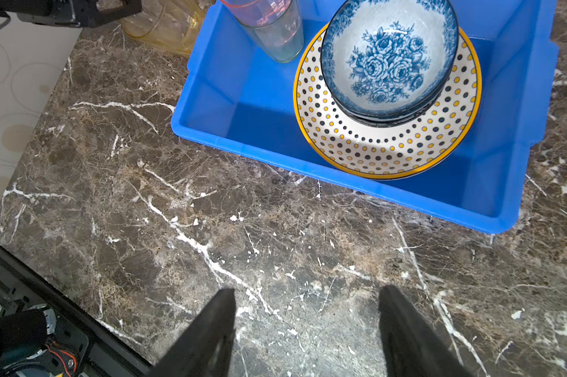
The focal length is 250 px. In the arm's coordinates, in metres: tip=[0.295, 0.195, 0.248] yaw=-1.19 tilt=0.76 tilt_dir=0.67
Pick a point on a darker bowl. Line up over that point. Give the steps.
Darker bowl: pixel (387, 118)
Spot straight below the gripper: (354, 247)
Gap right in the image ≈ 0.045 m
Gap up in the image ≈ 0.115 m
Image right, in the arm's axes = (cos(yaw), sin(yaw)) = (cos(-1.19), sin(-1.19)) = (0.372, -0.928)
Image up, in the arm's axes = (-sin(yaw), cos(yaw)) = (0.928, 0.372)
Move = gap right × image right + gap up × image up = 0.045 × (0.372, -0.928) + 0.115 × (0.928, 0.372) = (0.123, 0.001) m
Target = tip + move = (0.295, 0.195) + (0.123, 0.001) = (0.418, 0.196) m
Length of the move = √(0.123² + 0.001²) = 0.123 m
Lined up before moving (within 0.02 m)? 0.123 ≥ 0.02, so no
